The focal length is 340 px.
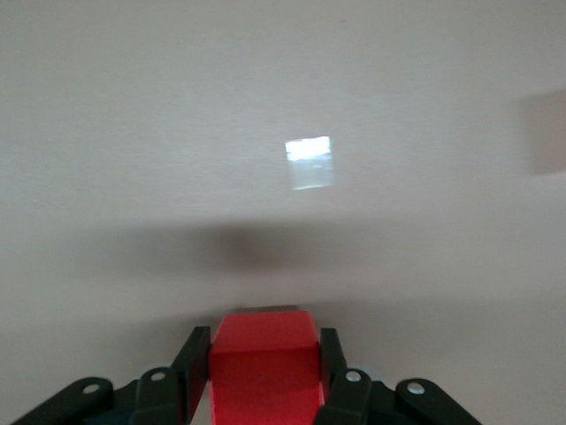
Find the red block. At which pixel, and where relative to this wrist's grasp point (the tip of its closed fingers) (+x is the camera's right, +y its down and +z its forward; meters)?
(263, 373), offset (0.001, 0.004, -0.020)

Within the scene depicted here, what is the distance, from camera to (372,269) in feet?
0.707

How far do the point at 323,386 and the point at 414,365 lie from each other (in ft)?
0.365

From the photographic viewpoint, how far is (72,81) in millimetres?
195

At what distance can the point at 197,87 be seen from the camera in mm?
201

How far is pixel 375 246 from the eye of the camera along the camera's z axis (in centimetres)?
21.5

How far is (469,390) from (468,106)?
18.4 centimetres

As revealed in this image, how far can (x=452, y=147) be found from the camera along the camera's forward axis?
0.704ft

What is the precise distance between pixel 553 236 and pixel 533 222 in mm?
17

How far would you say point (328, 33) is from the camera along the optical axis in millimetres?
205

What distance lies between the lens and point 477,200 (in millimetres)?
218

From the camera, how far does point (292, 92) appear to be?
0.673 feet

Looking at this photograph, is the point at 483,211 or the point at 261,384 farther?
the point at 483,211

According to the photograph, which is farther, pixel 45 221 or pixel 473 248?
pixel 473 248

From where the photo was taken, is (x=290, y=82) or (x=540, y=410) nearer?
(x=290, y=82)

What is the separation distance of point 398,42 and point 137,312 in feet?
0.747

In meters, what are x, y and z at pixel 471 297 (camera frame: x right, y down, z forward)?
(0.121, 0.053, 0.221)

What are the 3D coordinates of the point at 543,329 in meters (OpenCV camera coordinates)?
(0.172, 0.076, 0.227)
